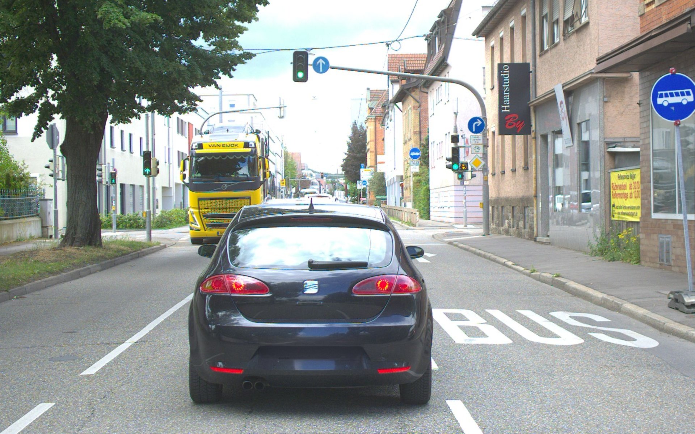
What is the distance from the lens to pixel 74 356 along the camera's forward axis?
12.1m

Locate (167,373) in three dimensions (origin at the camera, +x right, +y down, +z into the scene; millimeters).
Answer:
(-1533, 1377, 10676)

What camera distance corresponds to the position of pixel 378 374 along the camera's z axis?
319 inches

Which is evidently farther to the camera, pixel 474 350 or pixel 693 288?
pixel 693 288

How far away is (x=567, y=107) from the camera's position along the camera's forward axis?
31394mm

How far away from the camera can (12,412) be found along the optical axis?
29.2 ft

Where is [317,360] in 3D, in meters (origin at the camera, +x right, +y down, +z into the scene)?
(-0.18, 0.96, 8.15)

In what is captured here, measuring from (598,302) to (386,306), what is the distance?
10.7 metres

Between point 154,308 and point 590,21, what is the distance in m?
15.3

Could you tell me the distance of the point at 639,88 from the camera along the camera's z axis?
26573 mm

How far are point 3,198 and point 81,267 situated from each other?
13934mm

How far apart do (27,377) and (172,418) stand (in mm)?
2790

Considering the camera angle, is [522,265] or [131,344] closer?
[131,344]

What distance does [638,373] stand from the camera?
10974 millimetres

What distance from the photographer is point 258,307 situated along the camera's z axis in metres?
8.25

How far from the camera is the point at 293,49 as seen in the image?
41.8 m

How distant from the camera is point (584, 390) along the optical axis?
9894 mm

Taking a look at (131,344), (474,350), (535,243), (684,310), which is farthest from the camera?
(535,243)

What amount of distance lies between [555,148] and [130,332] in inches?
844

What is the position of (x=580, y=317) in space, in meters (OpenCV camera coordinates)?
(3.07, 1.35, 16.15)

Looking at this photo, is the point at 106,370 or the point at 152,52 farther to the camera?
the point at 152,52

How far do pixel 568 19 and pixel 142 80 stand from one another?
11.2m

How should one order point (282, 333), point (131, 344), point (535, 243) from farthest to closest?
point (535, 243), point (131, 344), point (282, 333)
